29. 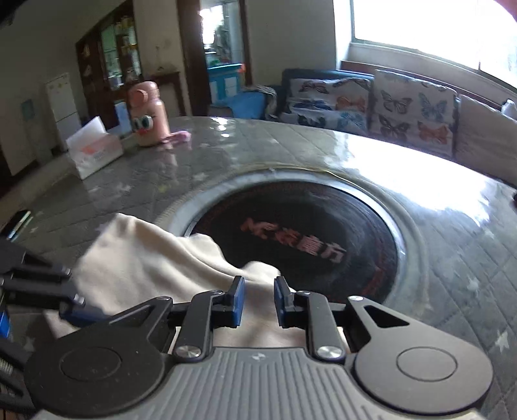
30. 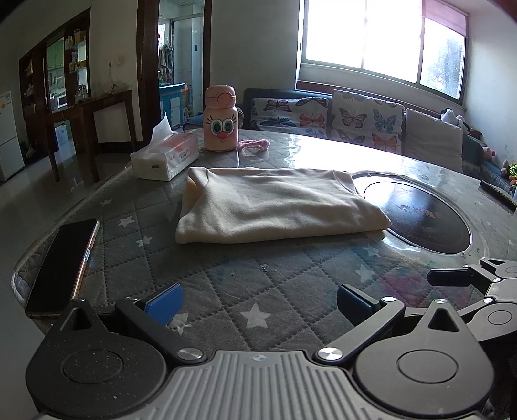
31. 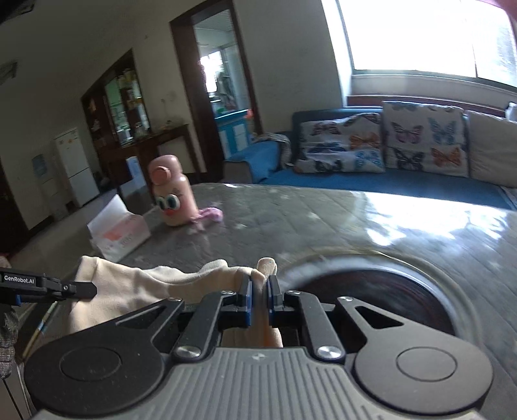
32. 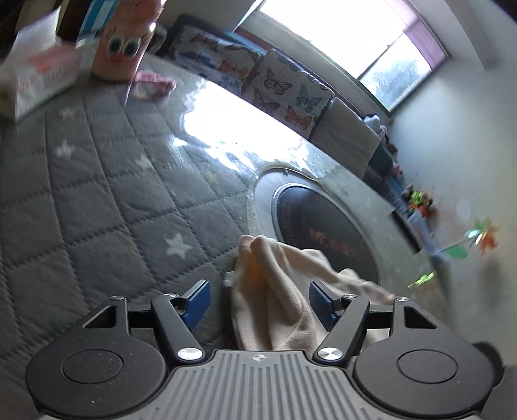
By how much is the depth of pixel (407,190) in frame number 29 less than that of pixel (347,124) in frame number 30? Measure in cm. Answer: 133.9 cm
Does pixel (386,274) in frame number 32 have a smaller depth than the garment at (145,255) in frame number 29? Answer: No
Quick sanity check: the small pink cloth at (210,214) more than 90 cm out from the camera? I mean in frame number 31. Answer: No
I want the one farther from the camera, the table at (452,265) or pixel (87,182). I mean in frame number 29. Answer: Pixel (87,182)
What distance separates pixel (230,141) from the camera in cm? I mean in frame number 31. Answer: 327.5 cm
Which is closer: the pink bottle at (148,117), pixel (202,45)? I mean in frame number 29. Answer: The pink bottle at (148,117)
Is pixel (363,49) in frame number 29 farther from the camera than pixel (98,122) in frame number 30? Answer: No
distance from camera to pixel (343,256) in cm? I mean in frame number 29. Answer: 22.2 cm
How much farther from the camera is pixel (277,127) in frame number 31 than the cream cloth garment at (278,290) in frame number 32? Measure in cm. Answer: 184.9 cm
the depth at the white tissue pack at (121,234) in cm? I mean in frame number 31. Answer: 42.4 cm
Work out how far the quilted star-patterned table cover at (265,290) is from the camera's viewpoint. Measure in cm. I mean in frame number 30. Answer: 22.0 cm
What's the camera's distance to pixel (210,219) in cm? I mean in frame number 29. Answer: 27.8 cm
